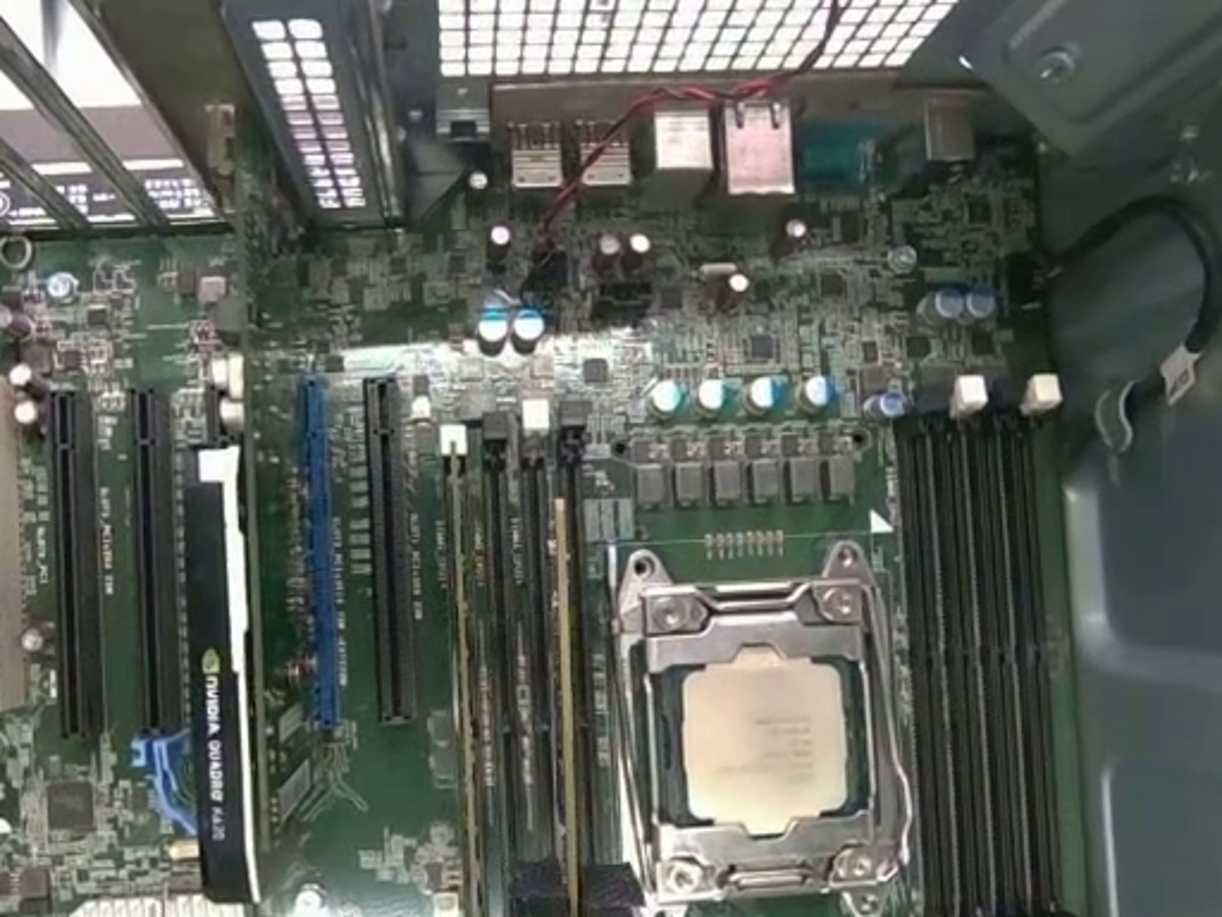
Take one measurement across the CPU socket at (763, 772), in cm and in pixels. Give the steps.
True size ≈ 8.3 cm
Edges: (761, 584), (765, 897)
Size in pixels = √((765 − 761)² + (897 − 584)²) = 313 px
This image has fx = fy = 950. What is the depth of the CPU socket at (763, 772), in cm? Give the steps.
Depth = focal length × true size ÷ size in pixels = 950 × 8.3 ÷ 313 = 25.2 cm
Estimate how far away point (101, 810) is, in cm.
24.5
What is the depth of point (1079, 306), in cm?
25.0
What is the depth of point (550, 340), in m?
0.256
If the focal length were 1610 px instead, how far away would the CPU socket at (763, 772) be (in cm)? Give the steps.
Depth = focal length × true size ÷ size in pixels = 1610 × 8.3 ÷ 313 = 42.7 cm
